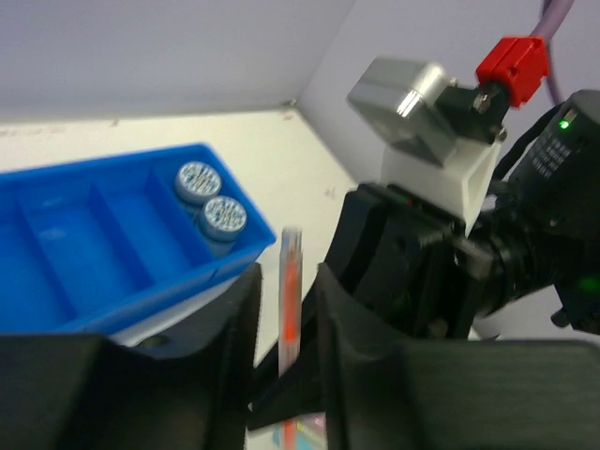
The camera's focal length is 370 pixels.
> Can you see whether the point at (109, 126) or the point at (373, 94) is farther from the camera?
the point at (109, 126)
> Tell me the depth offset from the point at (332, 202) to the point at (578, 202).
about -0.599 meters
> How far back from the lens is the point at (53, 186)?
about 0.430 meters
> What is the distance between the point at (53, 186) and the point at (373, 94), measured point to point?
about 0.433 meters
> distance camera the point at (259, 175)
about 0.710 meters
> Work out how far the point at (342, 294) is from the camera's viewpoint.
about 0.107 meters
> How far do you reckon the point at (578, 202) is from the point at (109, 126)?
about 0.647 meters
